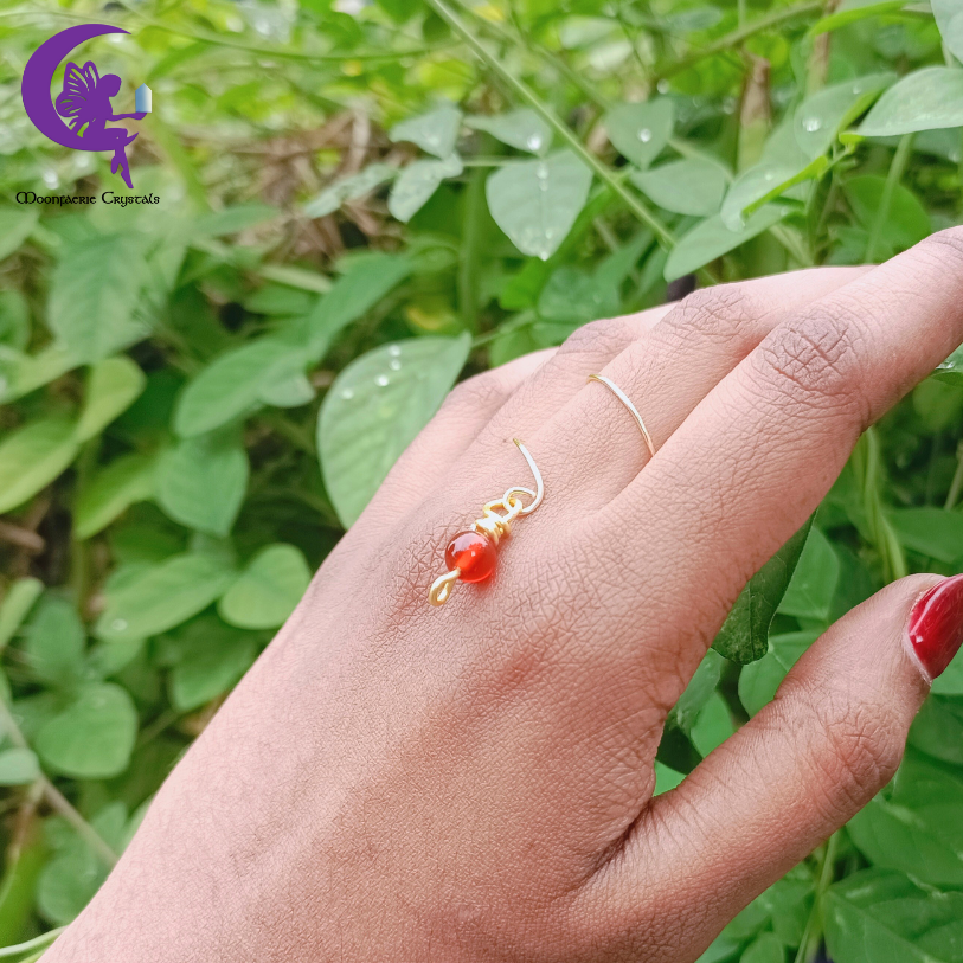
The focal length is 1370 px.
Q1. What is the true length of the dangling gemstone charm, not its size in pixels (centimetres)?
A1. Approx. 2.4 cm

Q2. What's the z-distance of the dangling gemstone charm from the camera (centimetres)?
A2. Approx. 18.8 cm

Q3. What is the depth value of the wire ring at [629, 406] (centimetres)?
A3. Approx. 19.9 cm

